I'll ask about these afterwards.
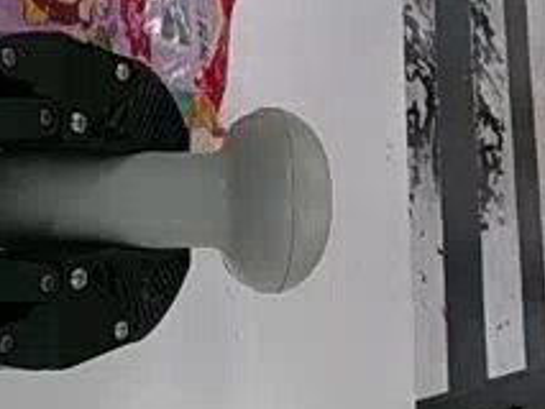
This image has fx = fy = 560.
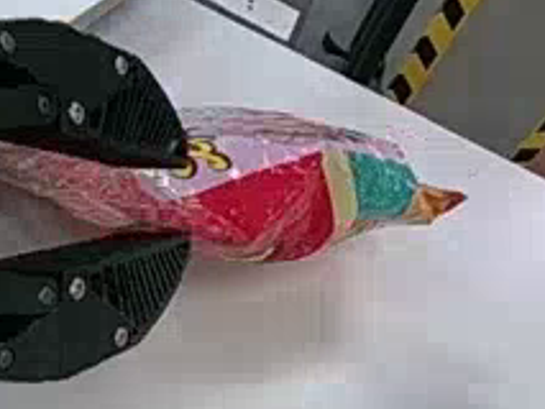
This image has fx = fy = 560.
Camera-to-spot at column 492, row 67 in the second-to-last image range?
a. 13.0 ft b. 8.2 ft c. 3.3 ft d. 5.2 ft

b

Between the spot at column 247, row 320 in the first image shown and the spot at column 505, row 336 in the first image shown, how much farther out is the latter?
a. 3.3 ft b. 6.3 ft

b

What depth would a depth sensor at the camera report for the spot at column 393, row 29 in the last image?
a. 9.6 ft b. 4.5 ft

b

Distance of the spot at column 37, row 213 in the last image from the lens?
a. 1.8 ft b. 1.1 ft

b

